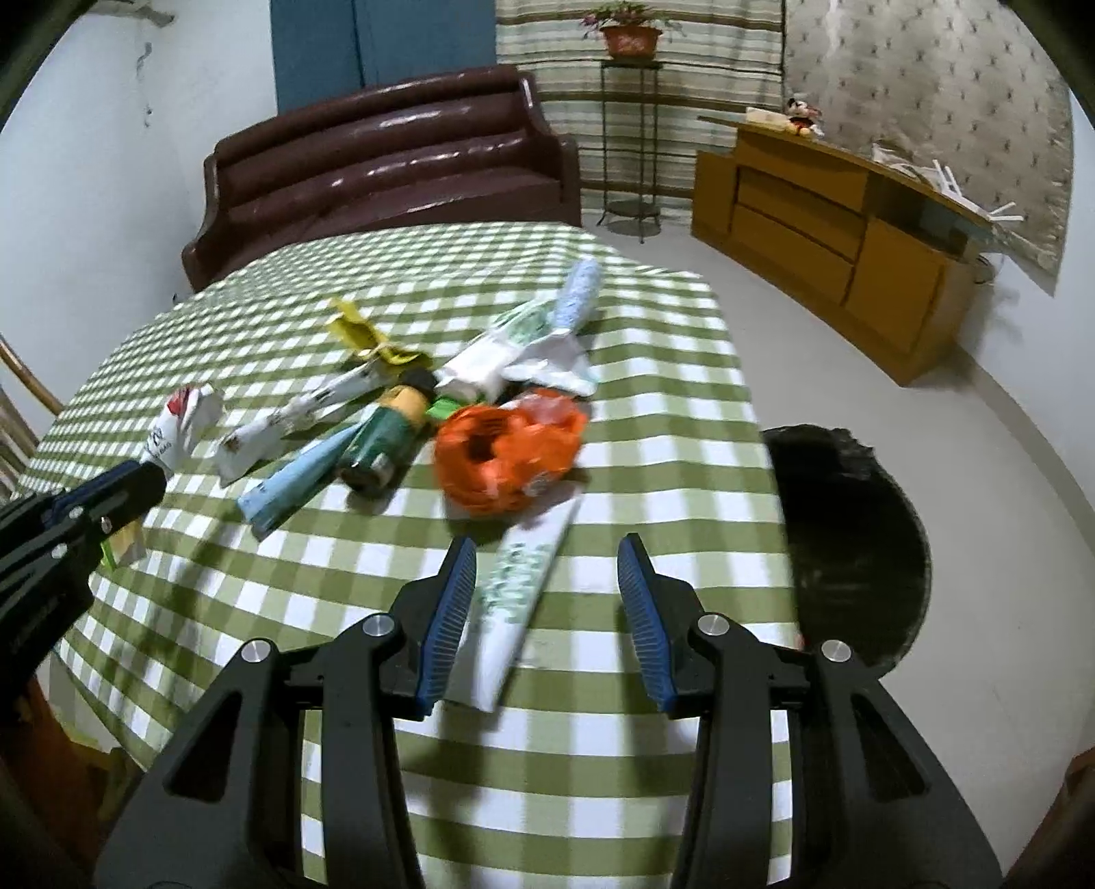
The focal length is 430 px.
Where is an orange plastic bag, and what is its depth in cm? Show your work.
Position in the image: (507, 452)
Endpoints: (435, 475), (582, 436)
Apparent size = √((582 − 435)² + (475 − 436)²) = 152 px
Real size ≈ 5.4 cm
Depth = focal length × real size ÷ apparent size = 430 × 5.4 ÷ 152 = 15.3 cm
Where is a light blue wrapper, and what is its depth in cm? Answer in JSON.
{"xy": [295, 479], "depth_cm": 16.3}
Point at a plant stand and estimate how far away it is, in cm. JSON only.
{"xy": [632, 208], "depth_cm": 192.6}
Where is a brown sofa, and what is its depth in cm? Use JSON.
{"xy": [391, 158], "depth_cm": 169.2}
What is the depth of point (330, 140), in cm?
152.1
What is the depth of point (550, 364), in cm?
19.4
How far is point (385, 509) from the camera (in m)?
0.165
